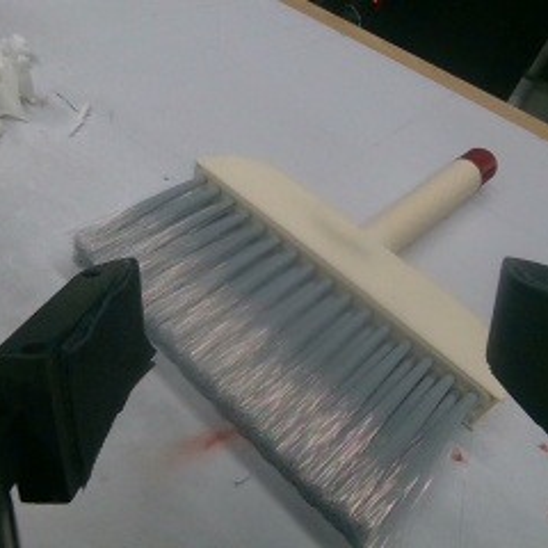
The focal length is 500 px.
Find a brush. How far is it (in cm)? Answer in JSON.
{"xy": [323, 343], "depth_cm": 18.3}
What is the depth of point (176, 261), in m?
0.195
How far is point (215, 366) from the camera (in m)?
0.169
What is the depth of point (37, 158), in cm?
23.3
